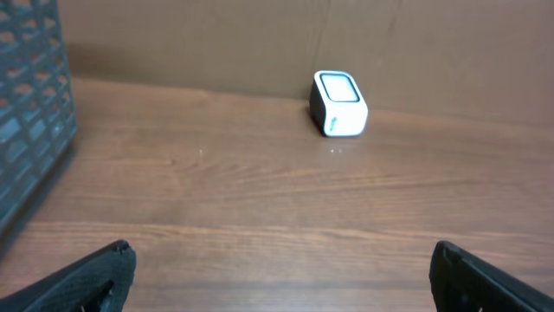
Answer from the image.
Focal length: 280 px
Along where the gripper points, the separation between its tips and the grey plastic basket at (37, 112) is 21.0 cm.
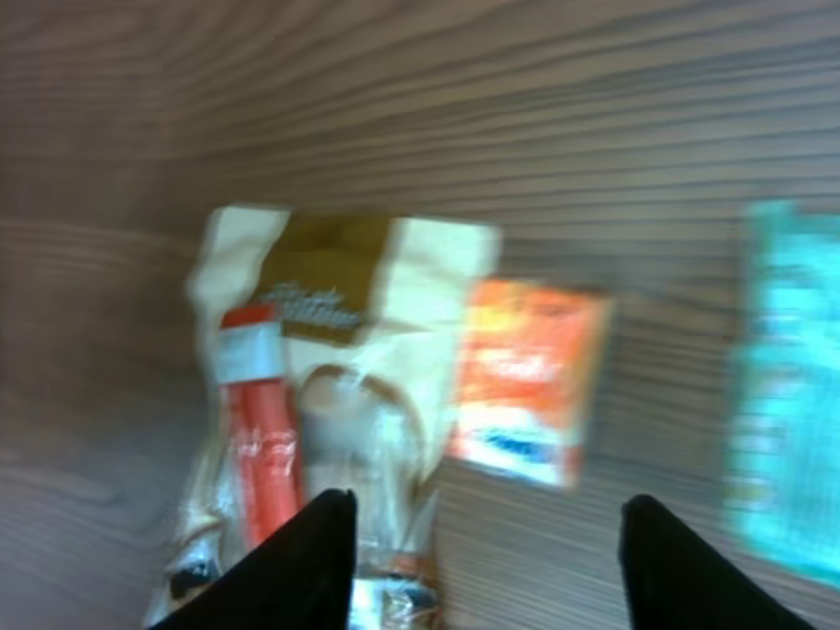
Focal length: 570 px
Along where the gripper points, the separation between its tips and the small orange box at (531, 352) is 11.8 cm.
